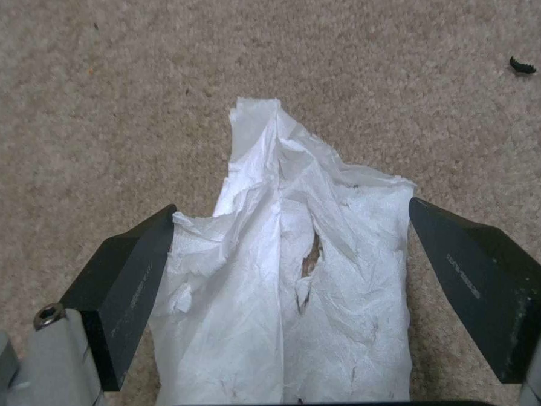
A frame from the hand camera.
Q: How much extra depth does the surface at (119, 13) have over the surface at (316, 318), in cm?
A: 5.3 cm
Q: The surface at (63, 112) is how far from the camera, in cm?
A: 16.4 cm
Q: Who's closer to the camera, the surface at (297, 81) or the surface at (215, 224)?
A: the surface at (215, 224)
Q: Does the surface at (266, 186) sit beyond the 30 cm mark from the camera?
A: no
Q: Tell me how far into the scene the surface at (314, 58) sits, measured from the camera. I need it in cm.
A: 17.1 cm
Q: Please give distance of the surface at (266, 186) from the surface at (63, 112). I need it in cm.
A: 12.3 cm
